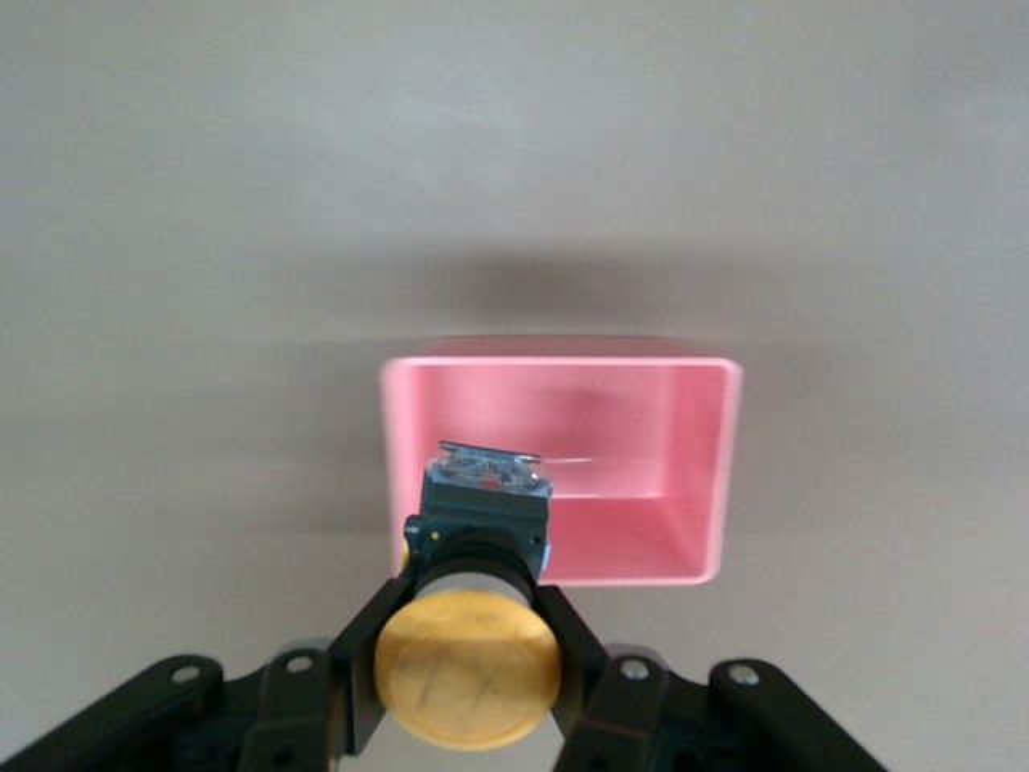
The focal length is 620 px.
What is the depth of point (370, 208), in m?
0.302
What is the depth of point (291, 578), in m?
0.363
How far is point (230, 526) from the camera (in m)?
0.352
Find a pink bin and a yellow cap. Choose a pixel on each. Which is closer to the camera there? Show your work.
Pink bin: pixel (627, 418), depth ≈ 33.4 cm
Yellow cap: pixel (467, 658), depth ≈ 12.1 cm
Depths: 12.1 < 33.4
Answer: yellow cap
